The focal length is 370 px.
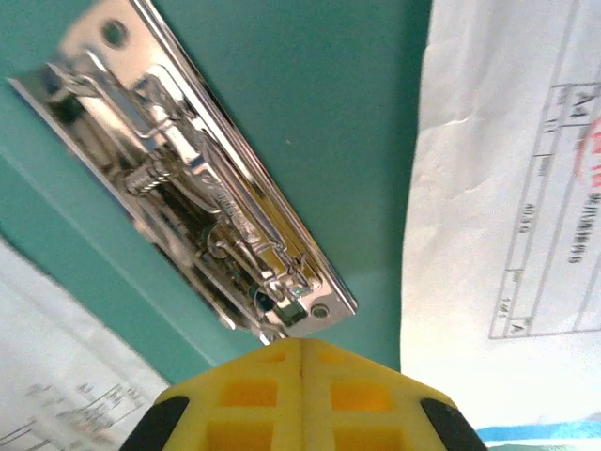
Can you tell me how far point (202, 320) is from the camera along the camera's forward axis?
0.387ft

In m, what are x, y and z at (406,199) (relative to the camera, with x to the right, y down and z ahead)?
(0.028, -0.007, 0.097)

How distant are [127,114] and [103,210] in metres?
0.029

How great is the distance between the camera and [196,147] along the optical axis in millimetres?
90

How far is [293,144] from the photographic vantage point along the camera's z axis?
0.300 ft

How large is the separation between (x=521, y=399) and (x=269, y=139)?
130 mm

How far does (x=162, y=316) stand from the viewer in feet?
0.385

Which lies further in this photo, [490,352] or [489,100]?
[490,352]

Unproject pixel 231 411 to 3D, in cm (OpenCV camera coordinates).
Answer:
(-1.1, 3.1, 6.0)

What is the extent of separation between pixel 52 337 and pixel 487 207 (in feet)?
0.467

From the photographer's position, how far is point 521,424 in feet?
0.457

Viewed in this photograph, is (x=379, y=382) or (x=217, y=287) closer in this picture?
(x=379, y=382)

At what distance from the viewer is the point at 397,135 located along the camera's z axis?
9.0cm

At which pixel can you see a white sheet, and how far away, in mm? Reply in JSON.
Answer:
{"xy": [507, 188], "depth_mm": 95}

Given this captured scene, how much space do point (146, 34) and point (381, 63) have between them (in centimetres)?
5.2

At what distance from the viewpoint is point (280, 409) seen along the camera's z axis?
6.1 centimetres

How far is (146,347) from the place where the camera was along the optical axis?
0.124 m
